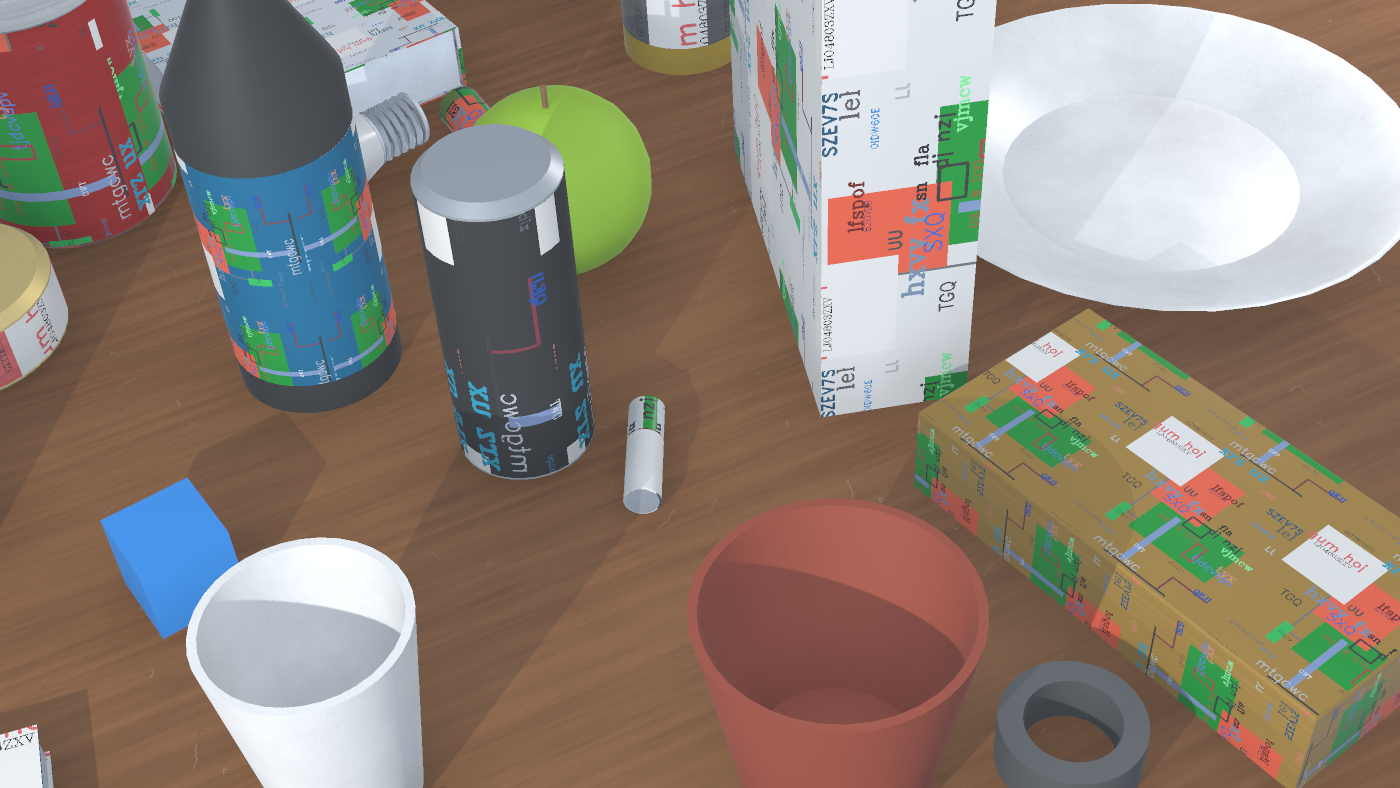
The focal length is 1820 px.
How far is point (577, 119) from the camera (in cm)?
74.5
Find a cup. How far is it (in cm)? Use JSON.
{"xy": [837, 644], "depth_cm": 60.8}
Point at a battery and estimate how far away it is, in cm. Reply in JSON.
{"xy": [644, 455], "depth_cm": 68.9}
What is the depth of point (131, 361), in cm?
76.2
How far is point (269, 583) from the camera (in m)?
0.570
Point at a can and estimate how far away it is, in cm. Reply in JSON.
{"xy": [506, 298], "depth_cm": 63.4}
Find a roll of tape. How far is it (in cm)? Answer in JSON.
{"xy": [1078, 700], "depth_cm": 60.5}
